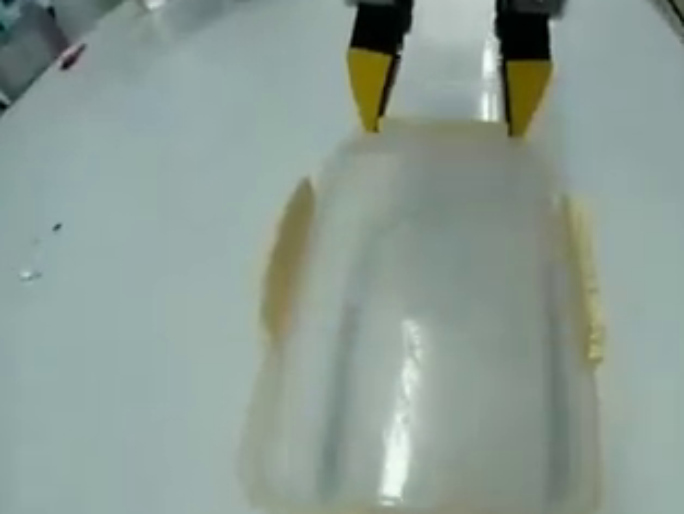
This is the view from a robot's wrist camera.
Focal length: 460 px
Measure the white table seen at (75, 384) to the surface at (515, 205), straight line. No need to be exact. Around 29 cm.
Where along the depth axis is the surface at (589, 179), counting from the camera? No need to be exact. It's 26 cm away.
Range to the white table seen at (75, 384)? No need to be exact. Roughly 27 cm.
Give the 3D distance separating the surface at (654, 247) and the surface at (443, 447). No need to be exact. Straight line: 18 cm.
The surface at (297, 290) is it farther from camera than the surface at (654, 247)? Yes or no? no
